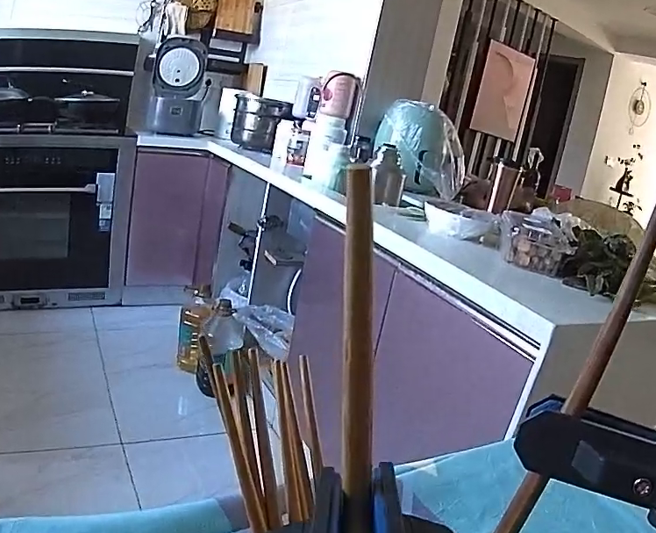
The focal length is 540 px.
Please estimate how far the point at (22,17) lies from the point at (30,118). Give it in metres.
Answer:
0.65
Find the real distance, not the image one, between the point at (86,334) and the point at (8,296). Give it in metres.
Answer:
0.46
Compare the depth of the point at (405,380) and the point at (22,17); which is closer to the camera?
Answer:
point at (405,380)
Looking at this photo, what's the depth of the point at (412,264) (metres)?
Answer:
1.09
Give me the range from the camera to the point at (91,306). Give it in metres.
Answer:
2.36
